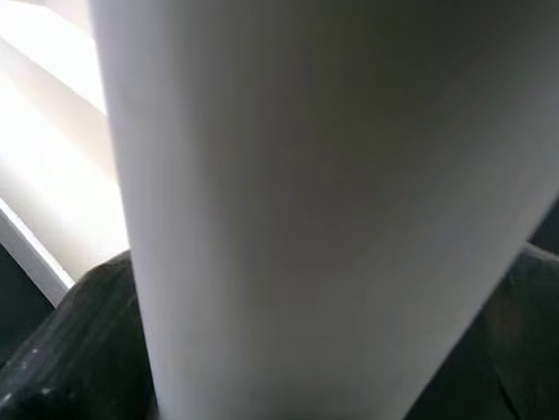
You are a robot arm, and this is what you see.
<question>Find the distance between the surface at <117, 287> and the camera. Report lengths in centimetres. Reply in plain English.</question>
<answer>6.6 cm or so.</answer>
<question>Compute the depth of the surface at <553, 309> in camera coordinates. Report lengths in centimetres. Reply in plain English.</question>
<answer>Around 6.6 cm.</answer>
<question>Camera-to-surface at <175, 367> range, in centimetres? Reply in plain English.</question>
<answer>6.0 cm, roughly.</answer>
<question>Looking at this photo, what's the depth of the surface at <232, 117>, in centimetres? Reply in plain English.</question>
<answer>It's 4.8 cm away.</answer>
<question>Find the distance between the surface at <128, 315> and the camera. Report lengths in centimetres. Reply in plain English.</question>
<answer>Its depth is about 6.3 cm.</answer>
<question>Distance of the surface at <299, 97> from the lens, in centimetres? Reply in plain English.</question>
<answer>Estimated at 4.6 cm.</answer>
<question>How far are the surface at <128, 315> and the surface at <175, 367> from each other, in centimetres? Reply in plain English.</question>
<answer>It's about 1.0 cm.</answer>
